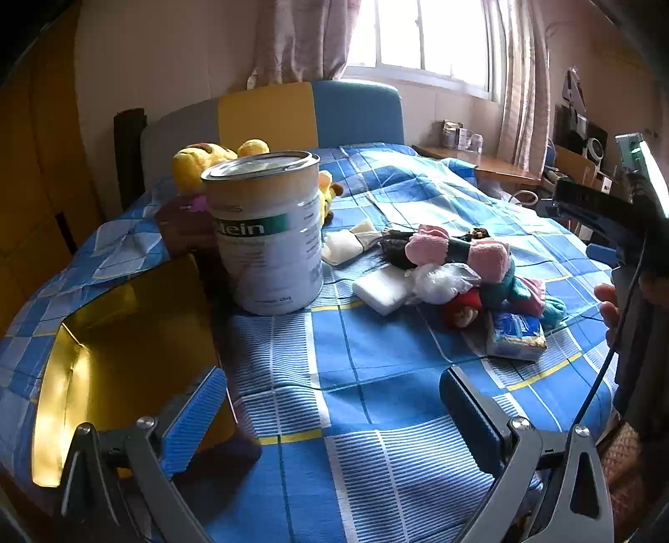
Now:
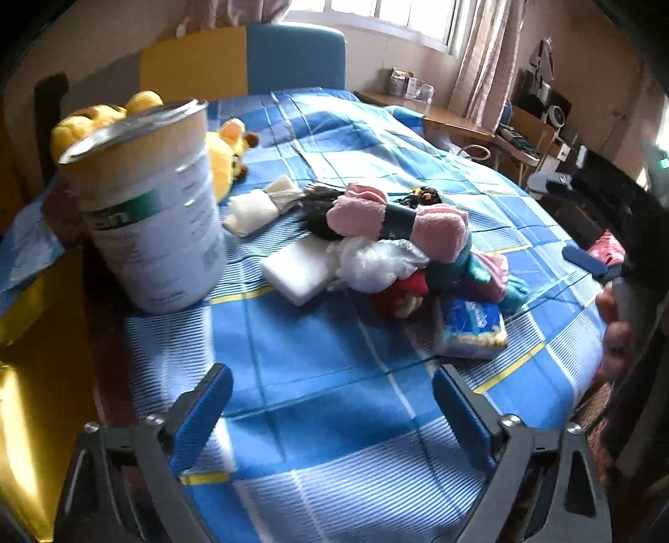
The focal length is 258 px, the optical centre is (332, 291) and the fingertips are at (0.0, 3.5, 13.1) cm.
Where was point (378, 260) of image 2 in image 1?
[444, 277]
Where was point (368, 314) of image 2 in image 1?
[436, 323]
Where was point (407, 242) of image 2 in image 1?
[464, 264]
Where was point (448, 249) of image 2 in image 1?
[495, 271]
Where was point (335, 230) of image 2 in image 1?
[410, 260]
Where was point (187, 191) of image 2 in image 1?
[307, 219]
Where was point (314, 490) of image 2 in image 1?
[393, 445]
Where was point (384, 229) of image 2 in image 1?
[448, 258]
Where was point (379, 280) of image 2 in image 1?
[445, 293]
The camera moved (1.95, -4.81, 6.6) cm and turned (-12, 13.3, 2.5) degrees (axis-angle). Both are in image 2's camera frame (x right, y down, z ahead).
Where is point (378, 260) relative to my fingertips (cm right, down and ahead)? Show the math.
In image 1: (444, 277)
Lens distortion: small
With the camera's turn undone = (444, 277) rotated by (12, -13.3, -2.5) degrees = (379, 221)
Parallax in y = 221 - 260 = -39 px
Pixels from centre = 221 - 291 = -70 px
Depth = (focal length * move down - pixels from centre * move ahead) / parallax = (258 * (-4.81) - (-70) * 6.6) / (-39) = (-1240.98 - (-462)) / (-39) = -778.98 / (-39) = 20.0 cm
Right of the camera = (x - centre x) * depth / focal length = (378 - 332) * 20.0 / 258 = 3.6 cm
Down from the camera = (y - centre y) * depth / focal length = (260 - 291) * 20.0 / 258 = -2.4 cm
From the fingertips = (right, down, depth) - fingertips = (3.6, -2.4, 20.0) - (0.0, 3.5, 13.1) = (3.6, -5.9, 6.9) cm
If I closed now, would that point be between the fingertips? no
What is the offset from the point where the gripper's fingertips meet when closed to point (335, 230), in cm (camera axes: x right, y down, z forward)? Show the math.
In image 1: (410, 260)
Lens distortion: small
With the camera's turn undone = (410, 260) rotated by (12, -13.3, -2.5) degrees = (347, 203)
Parallax in y = 203 - 230 = -27 px
Pixels from centre = 203 - 291 = -88 px
Depth = (focal length * move down - pixels from centre * move ahead) / parallax = (258 * (-4.81) - (-88) * 6.6) / (-27) = (-1240.98 - (-580.8)) / (-27) = -660.18 / (-27) = 24.5 cm
Right of the camera = (x - centre x) * depth / focal length = (335 - 332) * 24.5 / 258 = 0.3 cm
Down from the camera = (y - centre y) * depth / focal length = (230 - 291) * 24.5 / 258 = -5.8 cm
From the fingertips = (right, down, depth) - fingertips = (0.3, -5.8, 24.5) - (0.0, 3.5, 13.1) = (0.3, -9.3, 11.4) cm
If I closed now, would that point be between the fingertips? no
